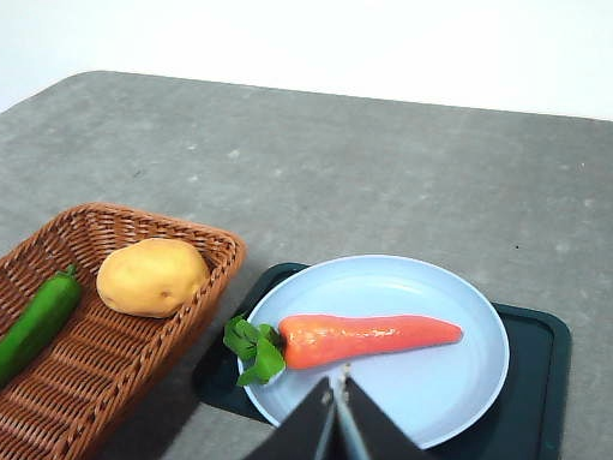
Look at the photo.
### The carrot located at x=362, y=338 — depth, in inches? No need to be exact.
16 inches

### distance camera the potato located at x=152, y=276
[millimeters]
417 millimeters

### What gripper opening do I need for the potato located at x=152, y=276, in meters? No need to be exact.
0.09 meters

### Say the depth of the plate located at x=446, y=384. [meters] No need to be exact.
0.39 meters

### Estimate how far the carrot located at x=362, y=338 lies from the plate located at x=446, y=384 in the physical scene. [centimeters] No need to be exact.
7 centimeters

